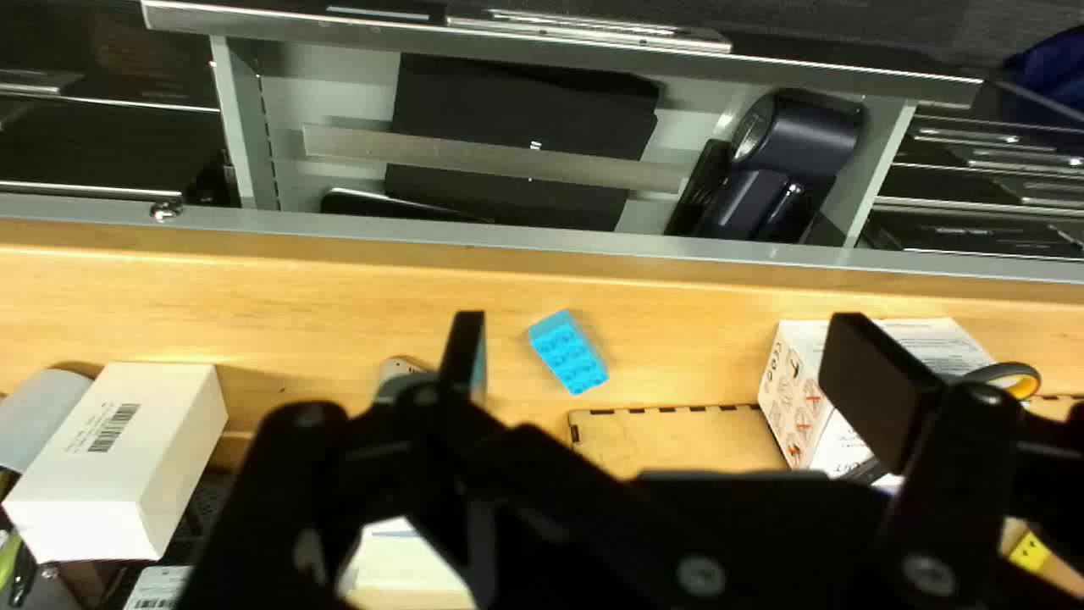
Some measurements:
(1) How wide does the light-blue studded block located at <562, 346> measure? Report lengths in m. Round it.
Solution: 0.04
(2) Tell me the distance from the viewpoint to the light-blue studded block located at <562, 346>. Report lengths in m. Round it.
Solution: 0.50
